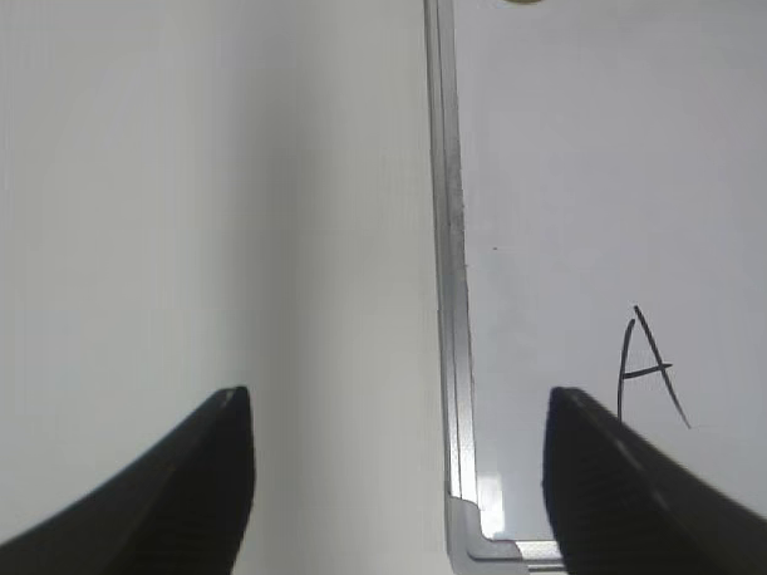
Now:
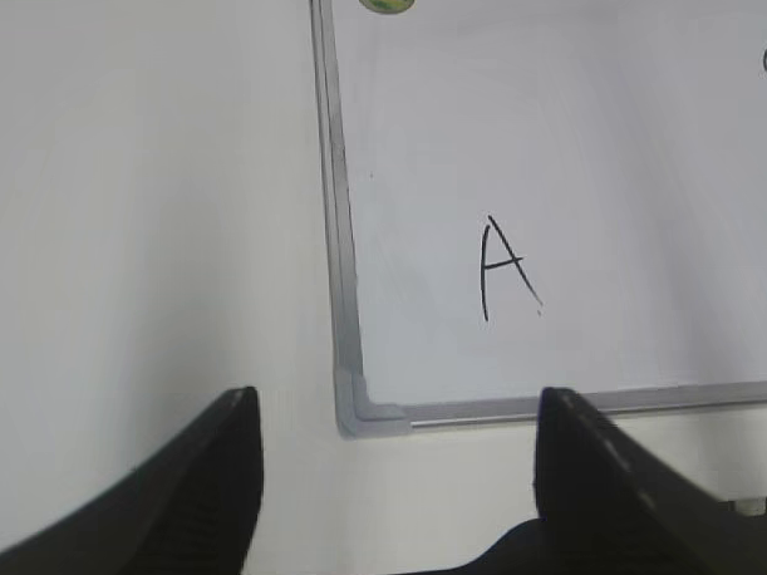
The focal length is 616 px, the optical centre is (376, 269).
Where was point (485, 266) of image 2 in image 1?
[624, 374]
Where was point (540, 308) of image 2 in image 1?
[692, 430]
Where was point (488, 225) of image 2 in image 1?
[633, 319]
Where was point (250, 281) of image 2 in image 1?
[351, 382]
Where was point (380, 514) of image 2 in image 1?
out of view
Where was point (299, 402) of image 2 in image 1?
[405, 528]
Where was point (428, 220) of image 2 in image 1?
[562, 309]
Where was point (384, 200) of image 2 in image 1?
[509, 281]
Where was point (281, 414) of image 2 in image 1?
[386, 542]
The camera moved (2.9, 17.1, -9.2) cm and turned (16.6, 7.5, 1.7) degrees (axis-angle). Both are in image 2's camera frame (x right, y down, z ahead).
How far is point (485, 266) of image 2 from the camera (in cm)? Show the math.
Match in image 1: (624, 374)
Lens distortion: small
Without the rotation = (624, 374) rotated by (-16.6, -7.5, -1.7) degrees = (558, 557)
Parallax in y = 557 - 266 = 291 px
Pixels from centre = 557 - 269 = 288 px
Depth = (focal length * move down - pixels from centre * move ahead) / parallax = (616 * 17.1 - 288 * (-9.2)) / 291 = (10533.6 - (-2649.6)) / 291 = 13183.2 / 291 = 45.3 cm
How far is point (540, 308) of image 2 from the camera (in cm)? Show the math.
Match in image 1: (692, 430)
Lens distortion: small
Without the rotation = (692, 430) rotated by (-16.6, -7.5, -1.7) degrees = (635, 616)
Parallax in y = 616 - 308 = 308 px
Pixels from centre = 616 - 269 = 347 px
Depth = (focal length * move down - pixels from centre * move ahead) / parallax = (616 * 17.1 - 347 * (-9.2)) / 308 = (10533.6 - (-3192.4)) / 308 = 13726 / 308 = 44.6 cm
